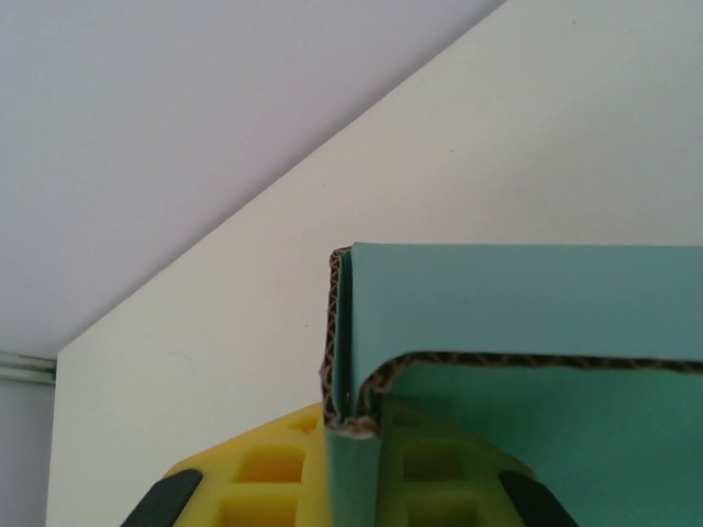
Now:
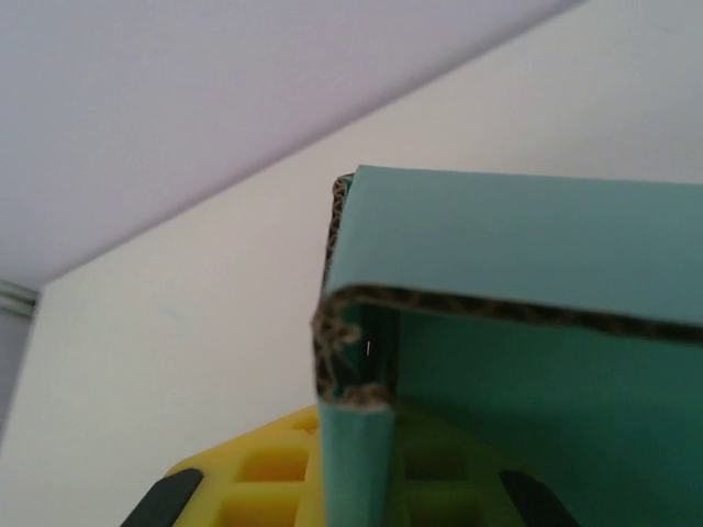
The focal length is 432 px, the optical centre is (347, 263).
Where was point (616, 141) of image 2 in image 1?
[547, 126]
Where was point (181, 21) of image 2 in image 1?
[142, 93]
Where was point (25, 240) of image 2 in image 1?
[35, 314]
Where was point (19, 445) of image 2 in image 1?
[65, 504]
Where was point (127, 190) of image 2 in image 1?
[121, 249]
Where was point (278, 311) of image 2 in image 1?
[279, 335]
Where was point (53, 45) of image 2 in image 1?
[32, 137]
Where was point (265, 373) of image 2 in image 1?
[278, 394]
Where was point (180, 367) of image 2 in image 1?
[200, 403]
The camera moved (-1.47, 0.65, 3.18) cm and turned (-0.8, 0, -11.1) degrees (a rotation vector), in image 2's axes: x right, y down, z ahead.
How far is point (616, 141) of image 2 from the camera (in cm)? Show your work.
Match in image 1: (547, 126)
Lens distortion: small
Without the rotation = (547, 126) rotated by (0.8, 0, 11.1) degrees = (571, 161)
Disparity in x = 571 - 616 = -45 px
Pixels from centre = 571 - 347 = 224 px
Depth = (focal length * move right - pixels from centre * move ahead) / disparity = (432 * (-1.47) - 224 * 3.18) / (-45) = (-635.04 - 712.32) / (-45) = -1347.36 / (-45) = 29.9 cm
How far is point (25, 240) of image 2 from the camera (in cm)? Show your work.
Match in image 1: (35, 314)
Lens distortion: small
Without the rotation = (35, 314) rotated by (0.8, 0, 11.1) degrees = (32, 247)
Disparity in x = 32 - 25 = 7 px, too small to triangulate
Depth ≈ 50.6 cm
